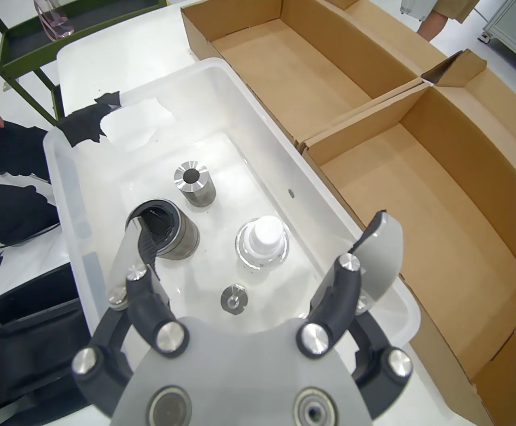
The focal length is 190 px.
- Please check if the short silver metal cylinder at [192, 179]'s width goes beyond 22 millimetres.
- Yes.
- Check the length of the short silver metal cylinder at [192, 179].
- Roughly 57 millimetres at its longest.
